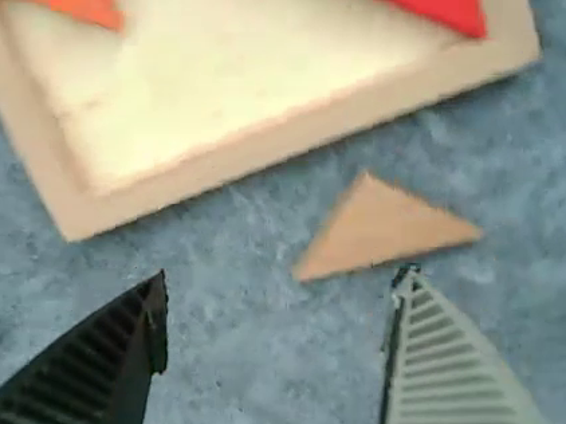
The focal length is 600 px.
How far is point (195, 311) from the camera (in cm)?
17.4
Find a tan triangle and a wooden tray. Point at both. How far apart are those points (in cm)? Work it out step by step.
Tan triangle: pixel (384, 230), depth ≈ 15.2 cm
Wooden tray: pixel (26, 137), depth ≈ 15.0 cm
Gap across the image ≈ 9.2 cm
Depth gap = 15.2 − 15.0 = 0.2 cm
Distance = √(gap across the image² + depth gap²) = √(9.2² + 0.2²) = 9.2 cm
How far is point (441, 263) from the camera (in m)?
0.164
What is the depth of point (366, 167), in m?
0.156
